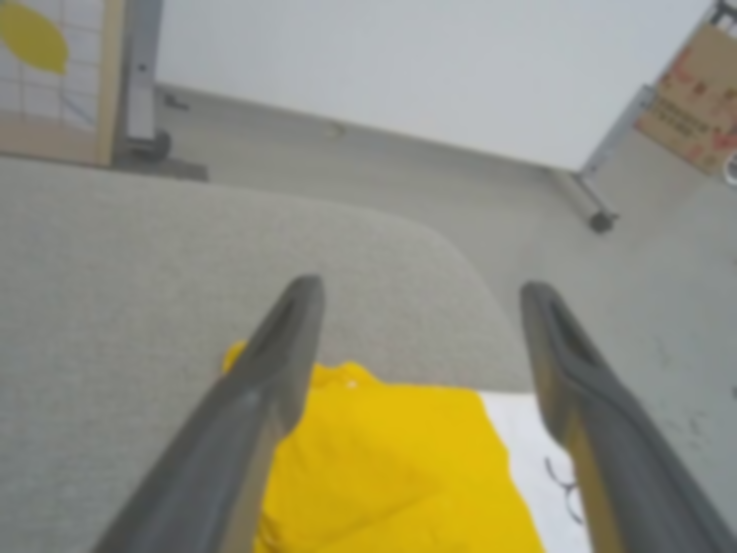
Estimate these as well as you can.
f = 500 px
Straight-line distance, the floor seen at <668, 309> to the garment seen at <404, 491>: 128.8 centimeters.
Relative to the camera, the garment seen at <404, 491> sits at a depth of 23.0 centimeters.
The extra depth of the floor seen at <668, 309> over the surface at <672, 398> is 23.4 centimeters.
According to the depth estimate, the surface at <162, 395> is 24.6 centimeters from the camera.
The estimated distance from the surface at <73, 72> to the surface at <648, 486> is 86.2 centimeters.
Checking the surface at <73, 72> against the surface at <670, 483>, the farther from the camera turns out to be the surface at <73, 72>.
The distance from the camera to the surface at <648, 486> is 6.3 centimeters.
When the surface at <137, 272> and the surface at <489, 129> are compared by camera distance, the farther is the surface at <489, 129>.
